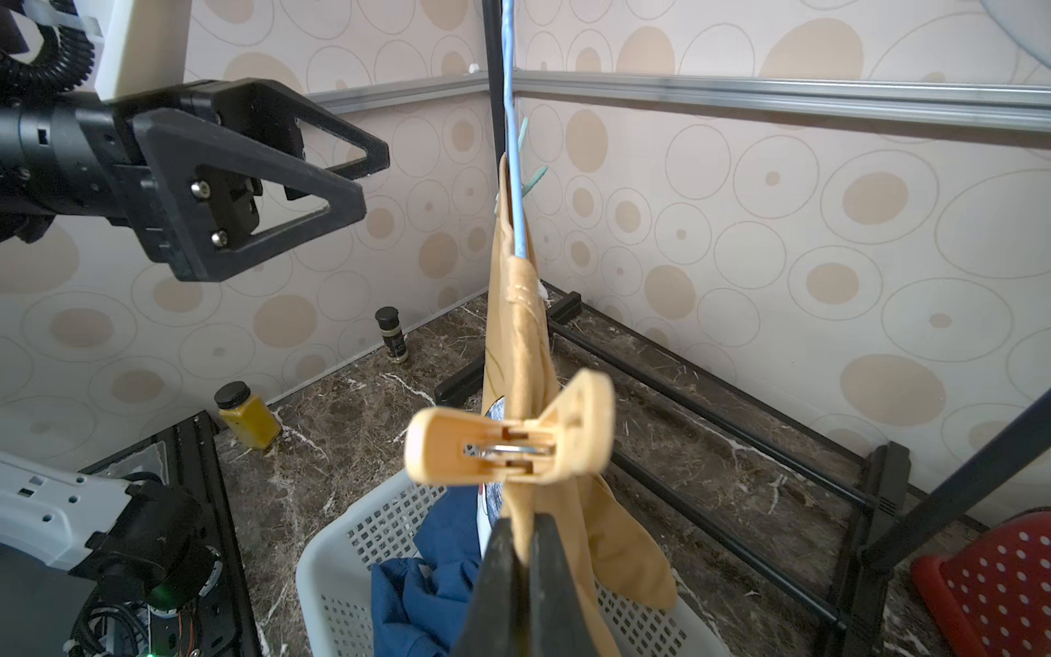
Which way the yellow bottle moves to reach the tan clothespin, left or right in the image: right.
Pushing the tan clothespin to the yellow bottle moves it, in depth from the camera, farther
